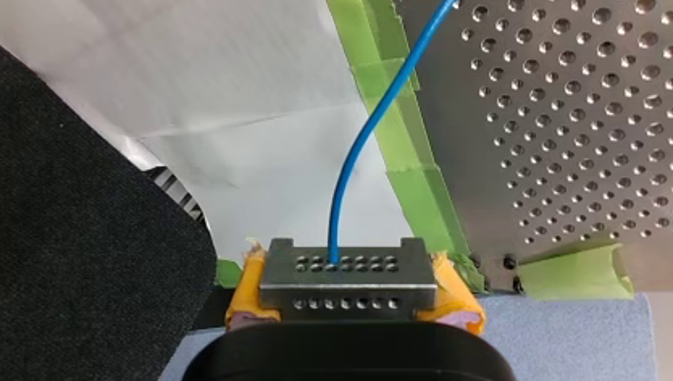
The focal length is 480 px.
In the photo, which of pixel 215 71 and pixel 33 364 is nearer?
pixel 215 71

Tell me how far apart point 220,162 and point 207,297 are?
0.182 meters

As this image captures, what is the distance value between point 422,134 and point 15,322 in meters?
0.379

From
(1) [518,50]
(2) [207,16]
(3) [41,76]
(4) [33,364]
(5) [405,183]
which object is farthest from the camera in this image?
(3) [41,76]

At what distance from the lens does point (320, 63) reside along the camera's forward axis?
0.344m

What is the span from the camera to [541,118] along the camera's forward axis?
319 millimetres

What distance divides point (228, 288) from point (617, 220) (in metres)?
0.444

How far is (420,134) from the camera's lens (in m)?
0.355

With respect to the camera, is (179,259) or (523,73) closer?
(523,73)

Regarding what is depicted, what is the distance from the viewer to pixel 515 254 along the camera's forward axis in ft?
1.335

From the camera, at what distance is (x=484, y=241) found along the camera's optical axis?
408mm

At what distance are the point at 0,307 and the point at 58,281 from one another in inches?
2.01

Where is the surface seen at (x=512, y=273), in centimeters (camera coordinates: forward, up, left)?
(41.9, -7.2, -15.2)

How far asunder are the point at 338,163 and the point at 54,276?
0.288 meters

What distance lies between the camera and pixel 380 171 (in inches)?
15.43

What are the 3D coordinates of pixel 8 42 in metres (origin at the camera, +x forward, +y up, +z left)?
(0.447, 0.134, 0.298)

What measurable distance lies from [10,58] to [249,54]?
0.256 meters

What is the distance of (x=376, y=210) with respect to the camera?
0.426 m

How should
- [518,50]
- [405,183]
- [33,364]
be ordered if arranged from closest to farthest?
[518,50] < [405,183] < [33,364]

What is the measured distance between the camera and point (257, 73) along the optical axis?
0.375 m

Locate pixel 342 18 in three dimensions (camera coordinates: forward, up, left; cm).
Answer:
(31.4, 11.0, -0.4)

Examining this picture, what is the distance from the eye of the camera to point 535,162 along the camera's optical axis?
0.341 meters

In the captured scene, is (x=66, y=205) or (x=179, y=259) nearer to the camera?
(x=66, y=205)
